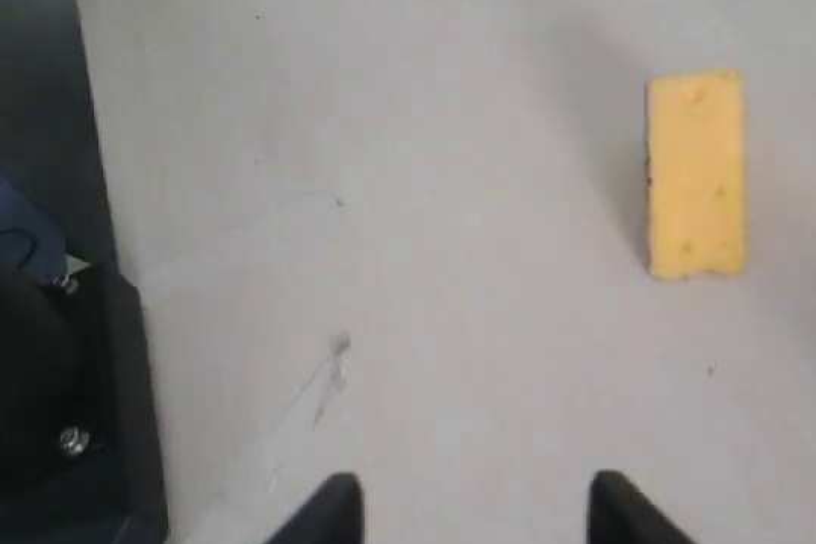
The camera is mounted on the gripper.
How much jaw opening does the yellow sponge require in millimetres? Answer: ~33 millimetres
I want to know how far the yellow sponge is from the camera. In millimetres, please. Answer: ~264 millimetres
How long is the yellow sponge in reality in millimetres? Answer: ~72 millimetres
